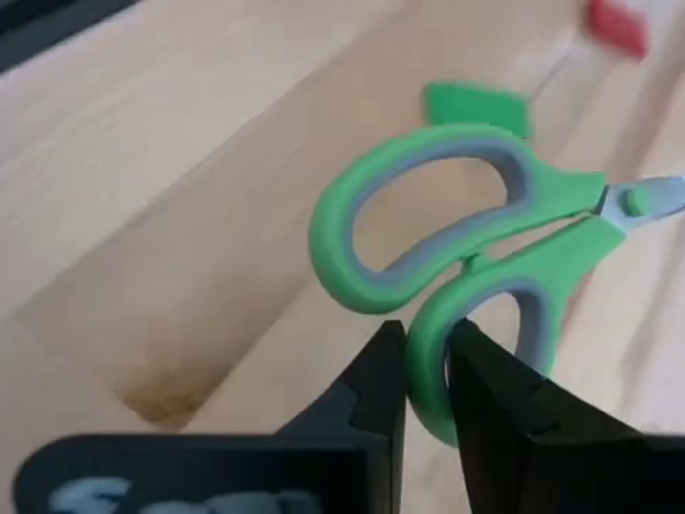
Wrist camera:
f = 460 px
<question>The spot at pixel (417, 189) is how far from the camera? Reply in plain English.</question>
<answer>From the viewpoint of this photo, the spot at pixel (417, 189) is 17cm away.</answer>
<question>Tell me the distance from the viewpoint to the spot at pixel (76, 240). Reply in plain English.</question>
<answer>From where the picture was taken, the spot at pixel (76, 240) is about 12cm away.</answer>
<question>am i right that the spot at pixel (631, 124) is further from camera than the spot at pixel (574, 350)</question>
<answer>Yes.</answer>
<question>Say the depth of the spot at pixel (259, 310). Reply in plain English.</question>
<answer>The distance from the camera to the spot at pixel (259, 310) is 13cm.</answer>
